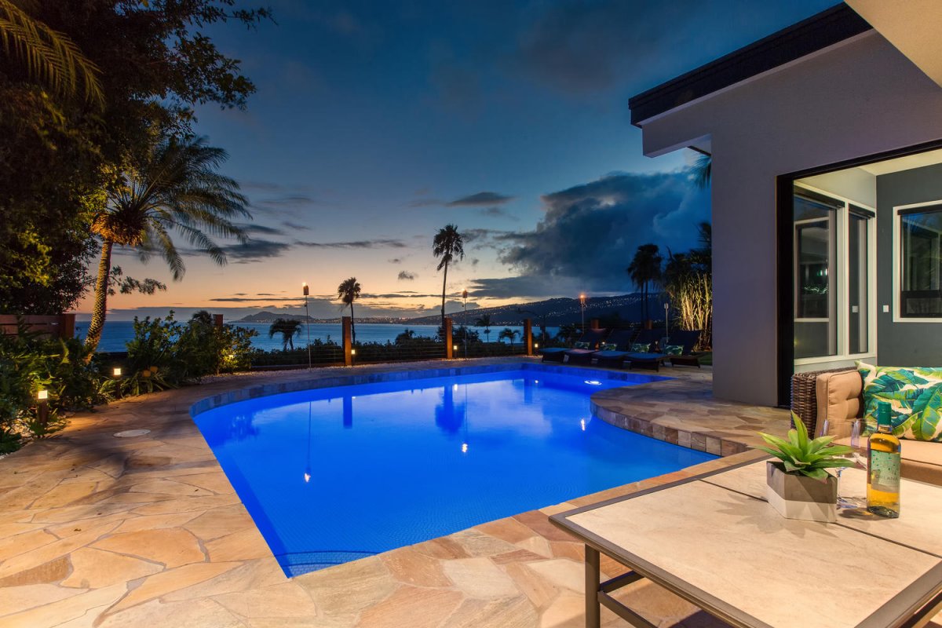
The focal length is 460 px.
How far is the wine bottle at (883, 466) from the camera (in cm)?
148.7
